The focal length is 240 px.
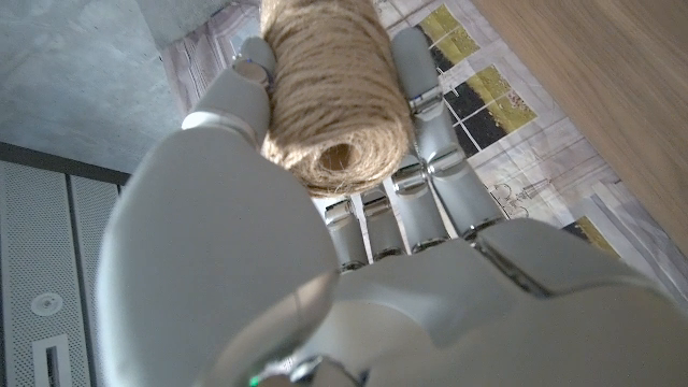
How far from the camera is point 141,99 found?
1.01m

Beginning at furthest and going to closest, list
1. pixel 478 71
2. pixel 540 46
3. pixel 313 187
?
pixel 478 71 → pixel 540 46 → pixel 313 187

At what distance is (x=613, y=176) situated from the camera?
0.45m

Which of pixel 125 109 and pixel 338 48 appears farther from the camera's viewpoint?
pixel 125 109

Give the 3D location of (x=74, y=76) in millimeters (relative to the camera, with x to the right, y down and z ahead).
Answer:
(-928, -398, 842)

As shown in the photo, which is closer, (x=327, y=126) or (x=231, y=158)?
(x=231, y=158)

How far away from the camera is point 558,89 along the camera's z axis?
1.541 ft

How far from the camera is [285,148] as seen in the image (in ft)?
0.30

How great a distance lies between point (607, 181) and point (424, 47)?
57.9 centimetres

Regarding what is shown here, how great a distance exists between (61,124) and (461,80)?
1.44 meters

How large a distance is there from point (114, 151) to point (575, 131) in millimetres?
1691

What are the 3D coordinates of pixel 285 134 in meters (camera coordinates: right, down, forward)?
(-0.020, -0.023, 0.090)

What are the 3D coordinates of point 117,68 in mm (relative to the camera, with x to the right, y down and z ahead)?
(-809, -443, 876)

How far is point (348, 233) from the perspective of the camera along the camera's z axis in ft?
0.43

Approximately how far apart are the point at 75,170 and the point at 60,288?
0.50 m

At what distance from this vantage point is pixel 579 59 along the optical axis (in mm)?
407

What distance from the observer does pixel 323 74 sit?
0.09 metres

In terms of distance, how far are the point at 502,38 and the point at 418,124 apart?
0.62m

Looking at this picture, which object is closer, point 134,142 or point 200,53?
point 200,53

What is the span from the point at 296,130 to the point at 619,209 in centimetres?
63.0

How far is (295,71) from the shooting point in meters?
0.09

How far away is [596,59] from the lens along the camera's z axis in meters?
0.39

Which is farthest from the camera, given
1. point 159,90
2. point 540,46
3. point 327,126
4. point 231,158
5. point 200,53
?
point 159,90
